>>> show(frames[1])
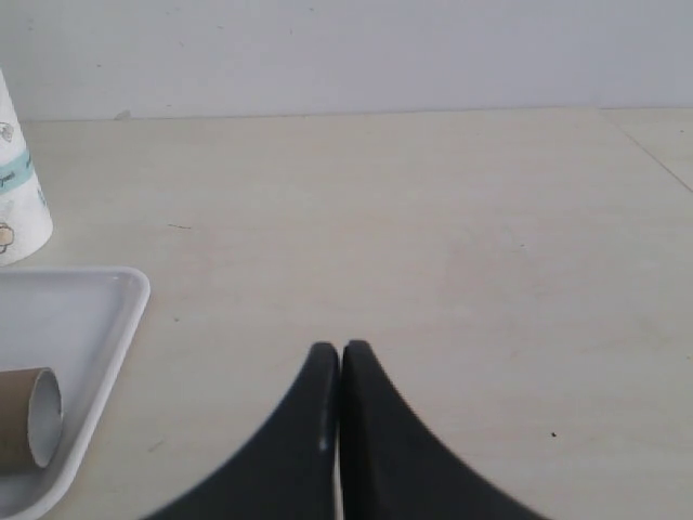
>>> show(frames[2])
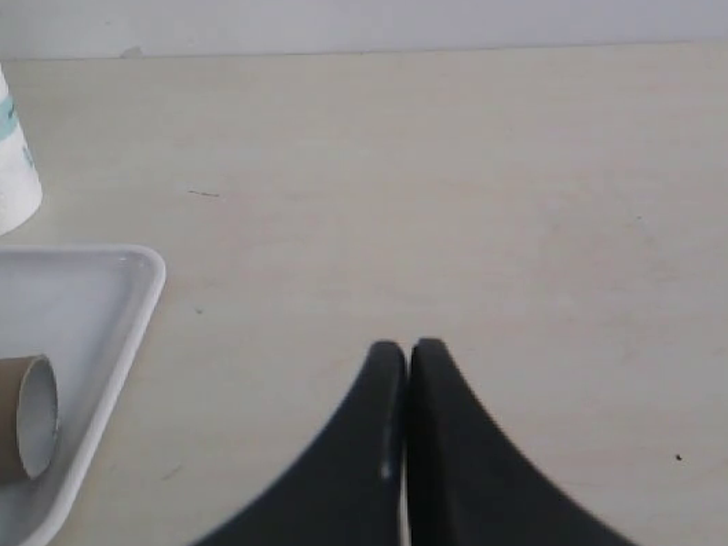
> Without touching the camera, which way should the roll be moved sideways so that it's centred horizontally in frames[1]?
Right
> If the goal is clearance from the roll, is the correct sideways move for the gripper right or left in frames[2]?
Right
